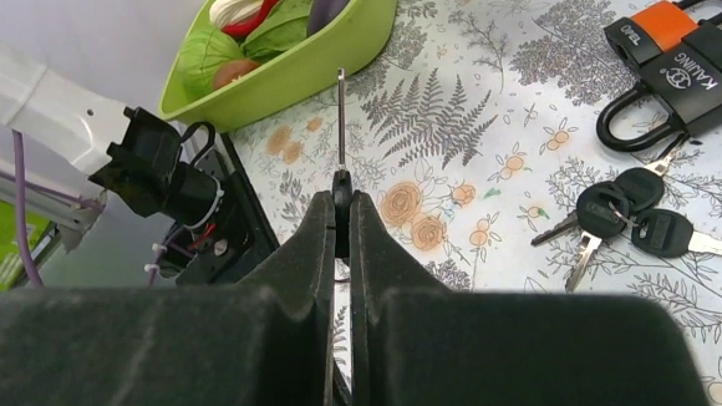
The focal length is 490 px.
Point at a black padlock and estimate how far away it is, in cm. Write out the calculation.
Pixel: (696, 79)
Edge pixels: (650, 61), (701, 133)
Size in the image = sqrt((701 - 650)^2 + (133 - 61)^2) = 88 px
Real size: about 5.3 cm
Depth = focal length * real size / size in the image = 490 * 5.3 / 88 = 29.5 cm
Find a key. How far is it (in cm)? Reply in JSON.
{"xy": [664, 233], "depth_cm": 26.3}
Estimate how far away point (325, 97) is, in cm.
55.7
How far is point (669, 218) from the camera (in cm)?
26.5
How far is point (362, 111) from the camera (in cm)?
49.9
